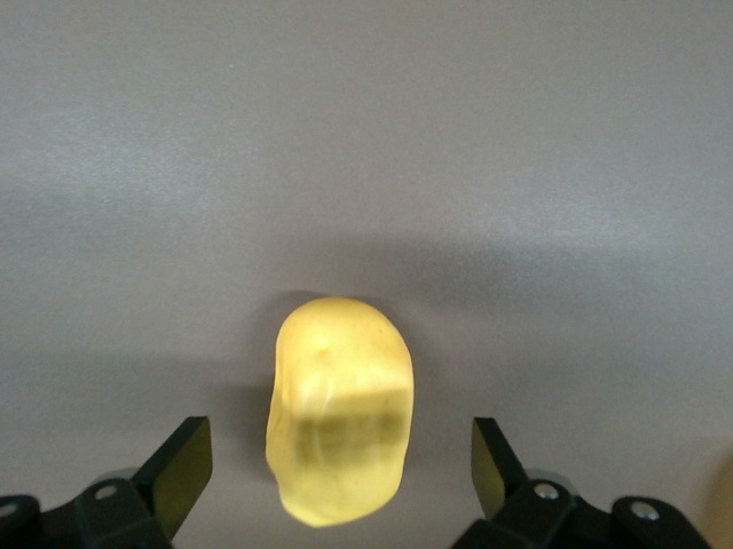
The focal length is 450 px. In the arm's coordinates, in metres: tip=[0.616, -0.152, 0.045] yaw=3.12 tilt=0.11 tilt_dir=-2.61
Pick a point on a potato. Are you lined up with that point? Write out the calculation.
Potato: at (339, 426)
Going straight down, the gripper lands at: (341, 446)
Gap right in the image ≈ -0.001 m
Gap up in the image ≈ 0.012 m
Image right, in the arm's axes = (cos(yaw), sin(yaw)) = (cos(3.12), sin(3.12)) = (-1.000, 0.022)
Image up, in the arm's axes = (-sin(yaw), cos(yaw)) = (-0.022, -1.000)
Move = gap right × image right + gap up × image up = -0.001 × (-1.000, 0.022) + 0.012 × (-0.022, -1.000) = (0.001, -0.012) m
Target = tip + move = (0.616, -0.152) + (0.001, -0.012) = (0.617, -0.164) m
Distance to move = √(0.001² + (-0.012)²) = 0.012 m
Lined up (within 0.02 m)? 0.012 < 0.02, so yes
